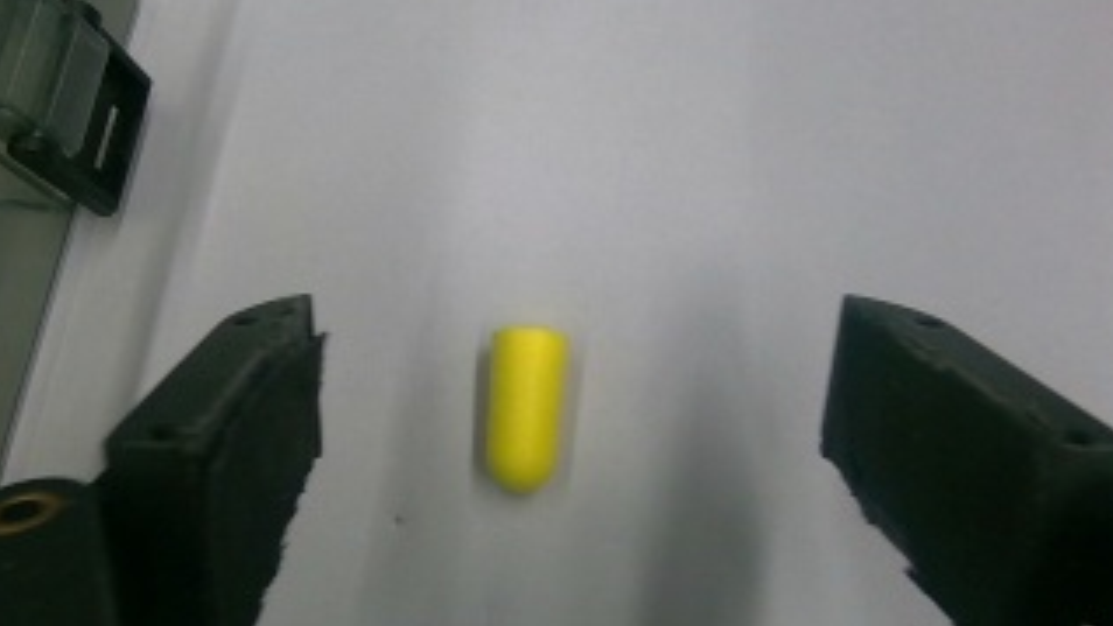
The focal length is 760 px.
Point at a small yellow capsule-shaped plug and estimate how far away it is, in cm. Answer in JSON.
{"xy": [526, 407], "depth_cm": 11.6}
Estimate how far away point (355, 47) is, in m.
0.147
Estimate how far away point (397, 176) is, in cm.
13.9
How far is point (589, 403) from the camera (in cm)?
12.7
